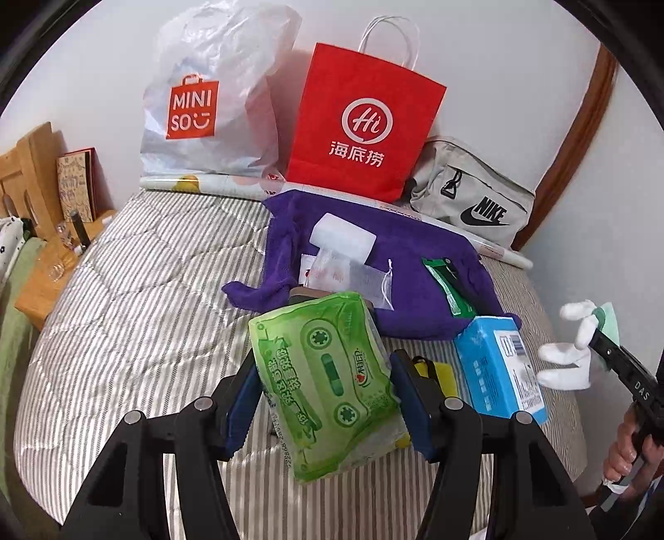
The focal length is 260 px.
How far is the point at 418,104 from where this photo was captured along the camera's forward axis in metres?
0.326

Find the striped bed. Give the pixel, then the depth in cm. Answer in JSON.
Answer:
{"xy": [137, 299], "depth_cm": 23.0}

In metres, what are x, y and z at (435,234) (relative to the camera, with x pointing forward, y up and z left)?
(0.424, 0.096, -0.193)

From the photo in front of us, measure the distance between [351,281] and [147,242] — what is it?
0.282 m

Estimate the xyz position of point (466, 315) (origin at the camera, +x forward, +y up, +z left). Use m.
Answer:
(0.337, -0.040, -0.205)

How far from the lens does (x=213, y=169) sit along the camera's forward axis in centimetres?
34.5

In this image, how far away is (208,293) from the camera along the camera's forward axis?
0.264 meters

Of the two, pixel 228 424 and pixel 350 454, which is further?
pixel 350 454

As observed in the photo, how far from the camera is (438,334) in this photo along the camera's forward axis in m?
0.293

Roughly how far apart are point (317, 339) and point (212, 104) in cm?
35.9

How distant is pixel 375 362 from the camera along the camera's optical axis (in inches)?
4.07

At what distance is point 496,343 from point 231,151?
0.453 metres

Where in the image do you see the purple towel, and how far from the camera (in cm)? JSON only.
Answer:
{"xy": [415, 266], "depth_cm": 38.2}

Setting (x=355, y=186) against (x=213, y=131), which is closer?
(x=213, y=131)

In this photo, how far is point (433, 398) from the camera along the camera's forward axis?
7.8cm

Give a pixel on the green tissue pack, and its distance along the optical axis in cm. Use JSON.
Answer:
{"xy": [327, 381], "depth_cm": 9.7}

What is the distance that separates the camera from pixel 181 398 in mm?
186

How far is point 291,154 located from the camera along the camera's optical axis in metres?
0.408

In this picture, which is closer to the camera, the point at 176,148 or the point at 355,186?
the point at 176,148

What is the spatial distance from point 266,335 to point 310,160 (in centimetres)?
39.8
